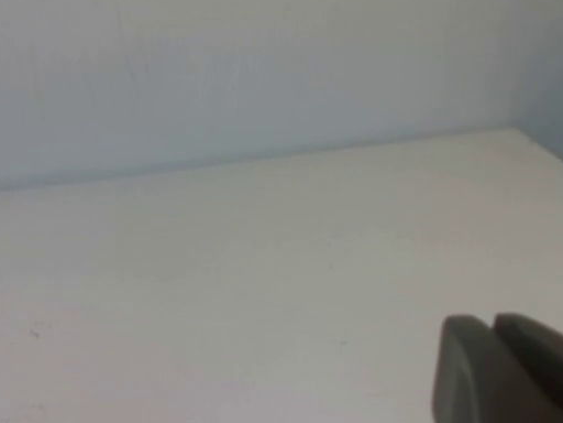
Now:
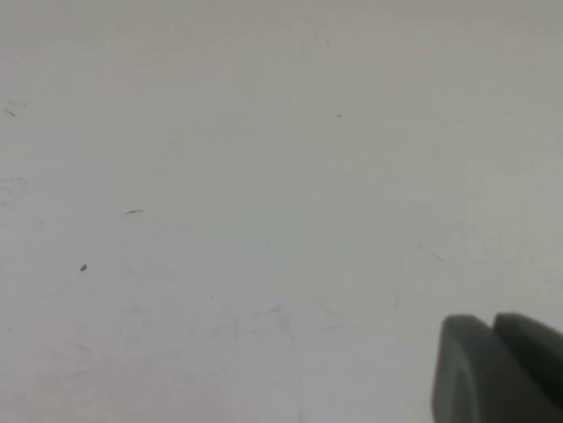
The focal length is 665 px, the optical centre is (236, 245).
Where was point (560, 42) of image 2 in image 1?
[543, 274]
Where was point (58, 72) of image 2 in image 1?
[82, 291]
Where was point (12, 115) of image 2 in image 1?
[37, 334]
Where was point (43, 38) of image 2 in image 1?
[70, 257]
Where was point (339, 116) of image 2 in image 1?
[342, 341]
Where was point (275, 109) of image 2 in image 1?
[282, 333]
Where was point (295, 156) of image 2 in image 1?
[302, 382]
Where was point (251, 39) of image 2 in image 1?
[259, 262]
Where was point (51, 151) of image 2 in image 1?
[71, 372]
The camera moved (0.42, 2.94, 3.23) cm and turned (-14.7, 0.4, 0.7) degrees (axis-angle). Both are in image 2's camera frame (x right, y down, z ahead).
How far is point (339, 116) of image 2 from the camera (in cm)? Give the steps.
In image 1: (342, 341)
Lens distortion: small
Without the rotation = (342, 341) rotated by (14.7, -0.4, -0.7) degrees = (337, 168)
Shift in y = 168 − 116 = 52 px
Pixels from centre = 168 − 245 = -77 px
Depth = (focal length × move down − pixels from centre × move ahead) ÷ shift = (665 × 2.94 − (-77) × 3.23) ÷ 52 = (1955.1 − (-248.71)) ÷ 52 = 2203.81 ÷ 52 = 42.4 cm
